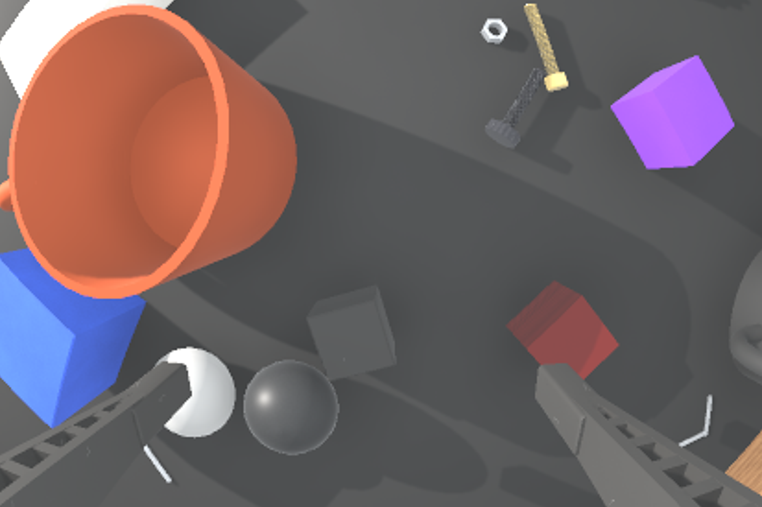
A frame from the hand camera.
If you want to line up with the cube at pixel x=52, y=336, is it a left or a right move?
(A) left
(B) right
(A)
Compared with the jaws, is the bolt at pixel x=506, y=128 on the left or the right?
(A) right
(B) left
(A)
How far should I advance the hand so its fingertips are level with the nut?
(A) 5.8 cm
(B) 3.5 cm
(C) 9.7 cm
(A)
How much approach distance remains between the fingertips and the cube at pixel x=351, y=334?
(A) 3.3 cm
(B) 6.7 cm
(A)
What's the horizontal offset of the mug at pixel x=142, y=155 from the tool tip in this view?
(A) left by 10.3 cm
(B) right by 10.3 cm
(A)
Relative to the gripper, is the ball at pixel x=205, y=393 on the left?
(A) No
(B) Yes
(B)
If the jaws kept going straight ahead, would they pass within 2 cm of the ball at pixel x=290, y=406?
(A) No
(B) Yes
(A)
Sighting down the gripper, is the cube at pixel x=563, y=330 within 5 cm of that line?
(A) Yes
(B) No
(B)
